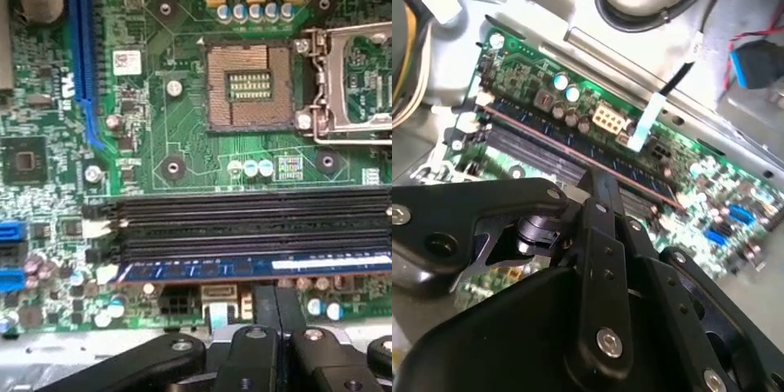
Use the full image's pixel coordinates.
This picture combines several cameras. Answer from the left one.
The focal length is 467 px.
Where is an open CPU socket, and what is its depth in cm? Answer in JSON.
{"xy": [246, 85], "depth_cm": 22.3}
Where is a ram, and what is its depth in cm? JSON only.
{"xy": [265, 265], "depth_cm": 21.4}
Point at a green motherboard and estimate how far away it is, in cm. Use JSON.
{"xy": [158, 40], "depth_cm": 22.1}
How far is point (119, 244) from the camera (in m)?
0.222
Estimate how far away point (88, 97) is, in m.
0.213
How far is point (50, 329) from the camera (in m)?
0.234
